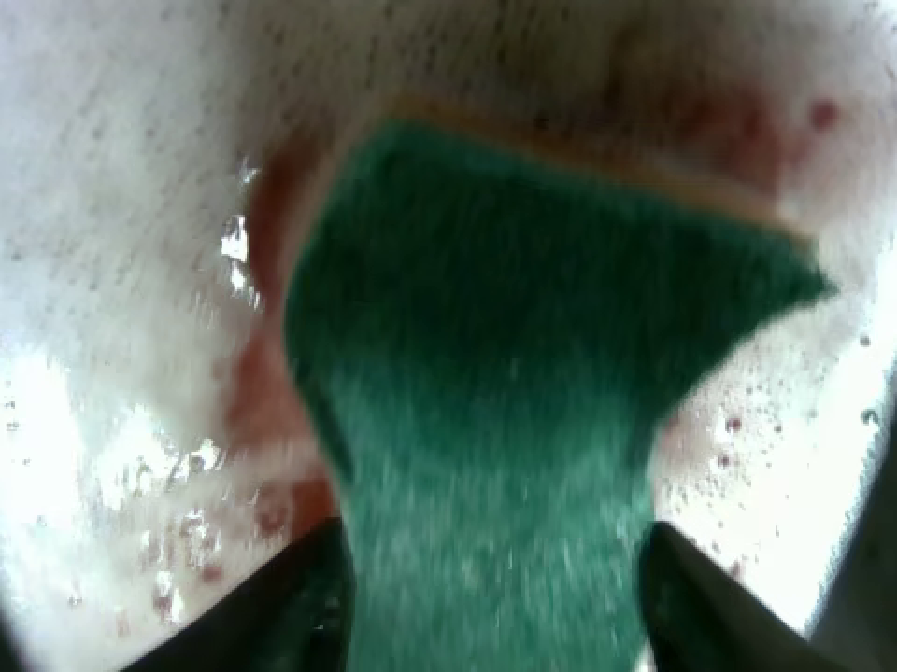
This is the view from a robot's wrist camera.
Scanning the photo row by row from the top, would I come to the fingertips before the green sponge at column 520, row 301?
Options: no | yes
no
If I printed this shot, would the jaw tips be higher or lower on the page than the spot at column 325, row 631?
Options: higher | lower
higher
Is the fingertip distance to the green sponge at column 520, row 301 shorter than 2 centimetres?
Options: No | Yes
No
